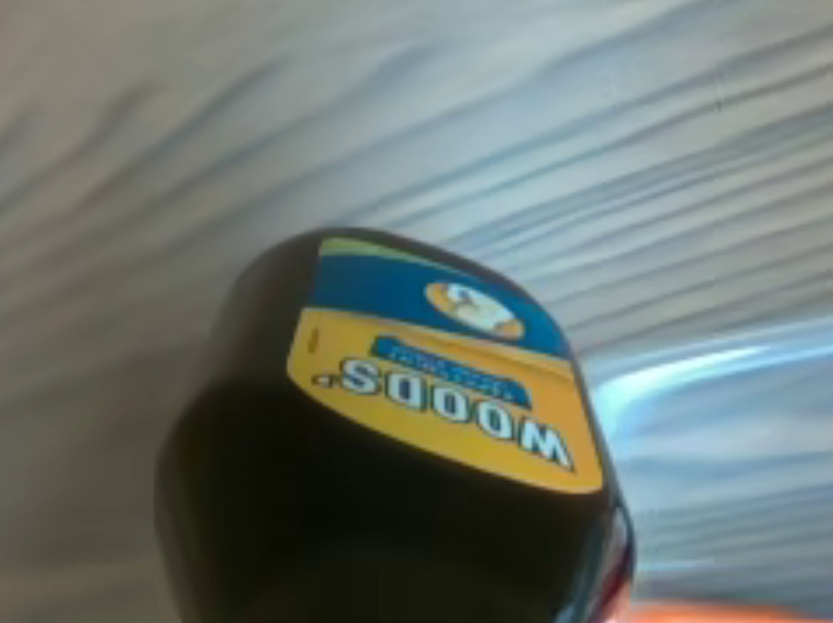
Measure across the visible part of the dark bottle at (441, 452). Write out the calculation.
True size ~ 4.7 cm
Edges: (170, 442), (607, 459)
Apparent size = sqrt((607 - 170)**2 + (459 - 442)**2) = 437 px
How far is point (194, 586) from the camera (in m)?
0.105
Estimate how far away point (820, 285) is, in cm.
31.9
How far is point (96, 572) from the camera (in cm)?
31.2
